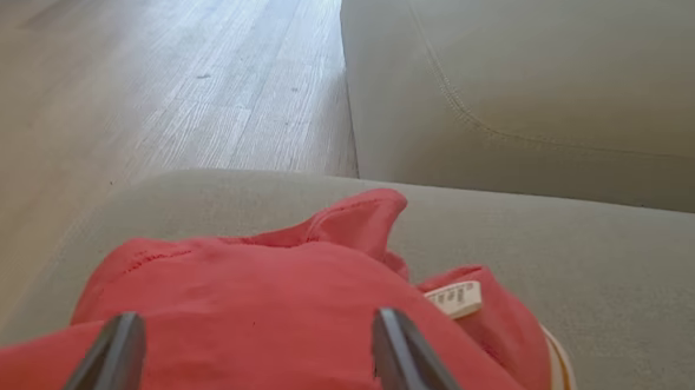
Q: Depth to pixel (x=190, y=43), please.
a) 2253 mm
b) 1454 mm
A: b)
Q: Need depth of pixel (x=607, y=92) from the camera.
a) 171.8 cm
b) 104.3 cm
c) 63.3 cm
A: c)
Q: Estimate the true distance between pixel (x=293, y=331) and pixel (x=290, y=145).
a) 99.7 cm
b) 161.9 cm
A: a)
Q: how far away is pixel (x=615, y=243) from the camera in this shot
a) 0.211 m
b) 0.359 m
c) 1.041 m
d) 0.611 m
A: b)
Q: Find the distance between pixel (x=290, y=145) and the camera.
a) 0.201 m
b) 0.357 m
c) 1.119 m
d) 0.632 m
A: c)
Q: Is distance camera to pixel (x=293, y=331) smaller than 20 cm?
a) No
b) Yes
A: b)
